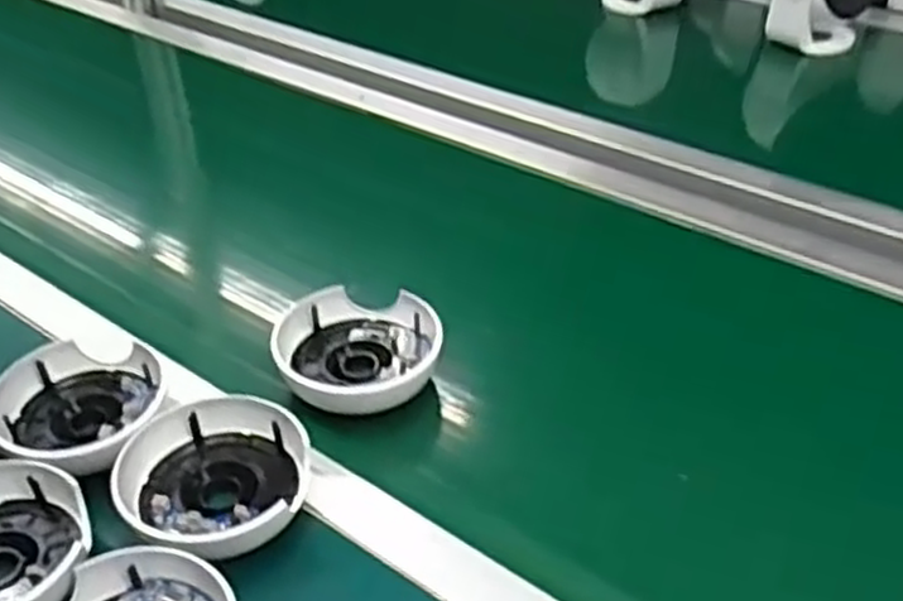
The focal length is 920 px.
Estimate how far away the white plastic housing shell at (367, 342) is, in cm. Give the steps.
Endpoints: (269, 347), (443, 347)
True size: about 12.6 cm
Size in pixels = 443 - 269 = 174 px
Distance = focal length * true size / size in pixels = 920 * 12.6 / 174 = 66.6 cm
